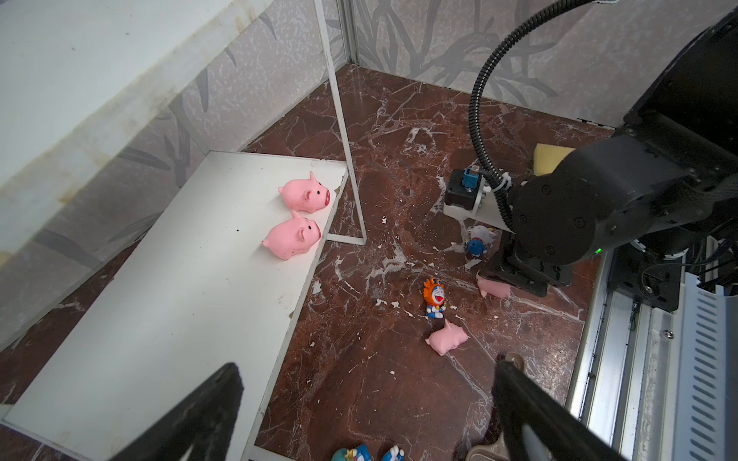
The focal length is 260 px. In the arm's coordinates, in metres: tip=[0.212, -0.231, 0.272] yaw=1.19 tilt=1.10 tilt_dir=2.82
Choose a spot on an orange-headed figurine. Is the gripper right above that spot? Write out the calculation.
Orange-headed figurine: at (434, 293)
Where the gripper would land: (391, 416)
Offset right in the picture: about 0.068 m
Offset up in the picture: about 0.127 m
Picture right, in the arm's axes = (cos(yaw), sin(yaw)) = (cos(1.19), sin(1.19)) = (0.372, 0.928)
Picture up, in the arm's axes = (-sin(yaw), cos(yaw)) = (-0.928, 0.372)
Move = offset right * picture right + offset up * picture up = 0.068 * (0.372, 0.928) + 0.127 * (-0.928, 0.372) = (-0.093, 0.110) m
Target = tip + move = (0.212, -0.231) + (-0.093, 0.110) = (0.119, -0.121) m
Length of the move = sqrt((-0.093)^2 + 0.110^2) = 0.144 m
Lined up (within 0.02 m)? 0.144 >= 0.02, so no
